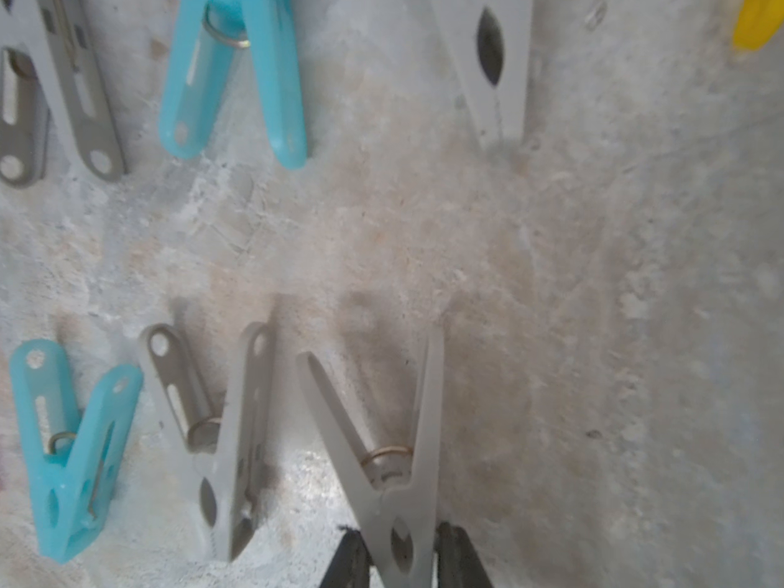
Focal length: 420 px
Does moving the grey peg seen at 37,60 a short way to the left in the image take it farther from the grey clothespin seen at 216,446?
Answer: yes
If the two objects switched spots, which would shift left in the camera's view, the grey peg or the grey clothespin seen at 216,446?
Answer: the grey clothespin
